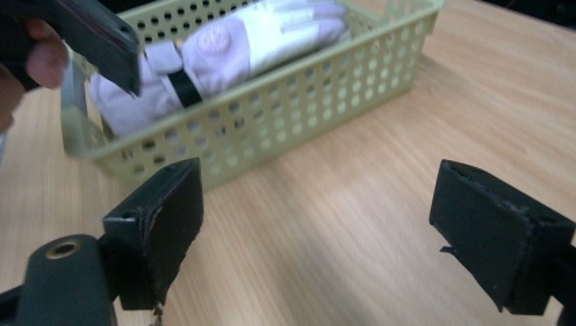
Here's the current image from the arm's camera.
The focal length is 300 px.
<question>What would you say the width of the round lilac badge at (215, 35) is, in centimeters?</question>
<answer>Maybe 2.8 centimeters.</answer>
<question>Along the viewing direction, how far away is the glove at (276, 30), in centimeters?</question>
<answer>Depth: 26.1 centimeters.</answer>
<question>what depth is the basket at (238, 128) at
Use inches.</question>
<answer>Looks like 8.3 inches.</answer>
